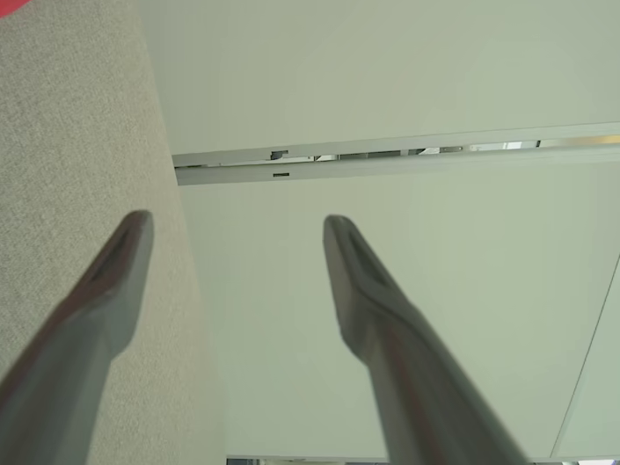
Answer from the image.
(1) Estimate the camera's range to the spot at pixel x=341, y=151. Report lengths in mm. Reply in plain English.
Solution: 919 mm.
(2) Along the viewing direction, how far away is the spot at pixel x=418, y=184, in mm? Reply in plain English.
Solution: It's 969 mm away.
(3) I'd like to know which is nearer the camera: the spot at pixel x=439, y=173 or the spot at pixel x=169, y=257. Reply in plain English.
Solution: The spot at pixel x=169, y=257 sits closer.
